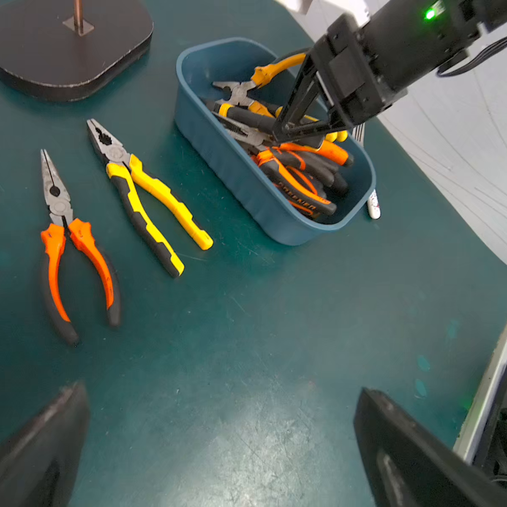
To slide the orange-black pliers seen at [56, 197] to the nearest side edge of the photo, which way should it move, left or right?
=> Left
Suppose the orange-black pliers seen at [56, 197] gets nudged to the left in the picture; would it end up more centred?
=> No
